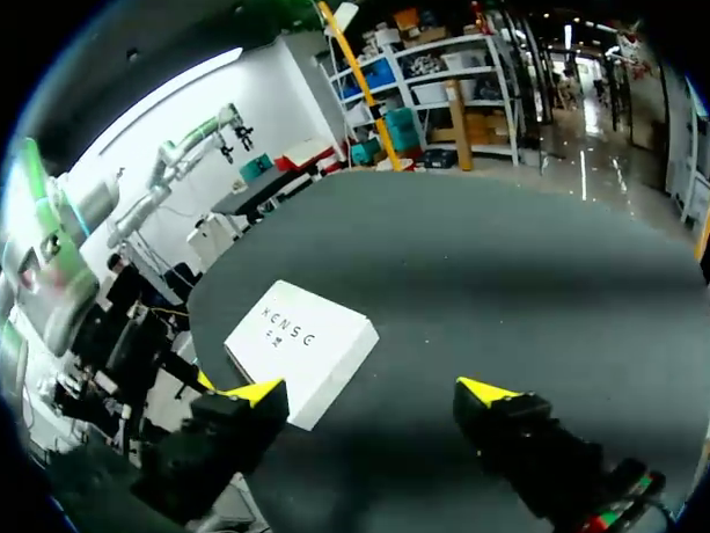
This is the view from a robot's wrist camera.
Q1. What's the camera's distance to the box at pixel [302, 341]? [cm]
A1. That's 28.3 cm.

Q2. What's the camera's distance to point [425, 129]? [cm]
A2. That's 251.5 cm.

Q3. What's the camera's distance to point [555, 256]? [cm]
A3. That's 26.1 cm.

Q4. What's the camera's distance to point [182, 279]? [cm]
A4. That's 176.1 cm.

Q5. What's the camera's distance to point [222, 276]? [cm]
A5. That's 64.7 cm.

Q6. What's the camera's distance to point [210, 291]? [cm]
A6. That's 61.4 cm.

